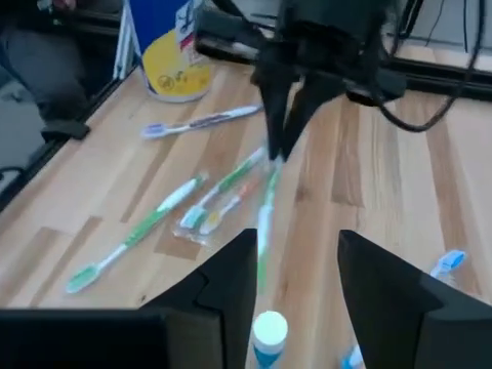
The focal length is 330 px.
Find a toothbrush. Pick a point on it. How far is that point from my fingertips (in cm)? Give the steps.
Where the fingertips would meet: at (298, 241), depth ≈ 10.9 cm
Toothbrush: at (85, 277), depth ≈ 32.2 cm
Ahead = object depth − fingertip depth = 32.2 − 10.9 = 21.3 cm
Right of the fingertips ≈ -18.7 cm
Down from the fingertips ≈ 7.1 cm
Total distance = √(ahead² + right² + down²) = √(21.3² + (-18.7)² + 7.1²) = 29.2 cm
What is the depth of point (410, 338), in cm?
6.2
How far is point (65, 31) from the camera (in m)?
0.650
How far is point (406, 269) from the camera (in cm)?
7.5
